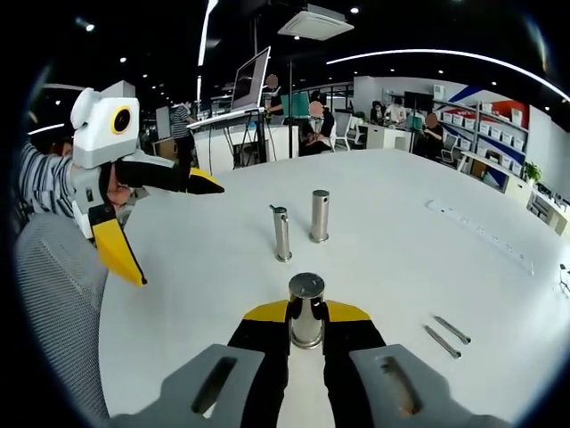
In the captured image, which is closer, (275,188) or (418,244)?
(418,244)

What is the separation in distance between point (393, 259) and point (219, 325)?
0.669 feet

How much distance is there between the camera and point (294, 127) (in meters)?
1.959

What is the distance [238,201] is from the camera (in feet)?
1.120

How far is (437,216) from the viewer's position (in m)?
0.289

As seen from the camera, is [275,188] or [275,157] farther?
[275,157]

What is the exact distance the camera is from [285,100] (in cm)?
162.7

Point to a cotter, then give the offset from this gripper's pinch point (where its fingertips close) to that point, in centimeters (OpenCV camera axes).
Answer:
(284,217), offset (-1.6, -6.3, 5.5)

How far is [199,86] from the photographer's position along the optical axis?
10.775ft

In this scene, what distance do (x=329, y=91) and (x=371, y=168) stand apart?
5691mm

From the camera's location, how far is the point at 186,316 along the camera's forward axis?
14.0 centimetres

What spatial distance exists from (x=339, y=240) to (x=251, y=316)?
0.177 meters

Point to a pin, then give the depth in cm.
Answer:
(305, 294), 9.8 cm

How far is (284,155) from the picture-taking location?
2009mm

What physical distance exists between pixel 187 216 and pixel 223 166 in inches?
68.45

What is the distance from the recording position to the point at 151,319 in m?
0.127

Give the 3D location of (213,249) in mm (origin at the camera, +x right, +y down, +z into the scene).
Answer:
(-109, 41, 227)

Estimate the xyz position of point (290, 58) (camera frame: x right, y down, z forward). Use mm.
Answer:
(-57, -1508, 1297)

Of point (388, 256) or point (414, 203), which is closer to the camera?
point (388, 256)
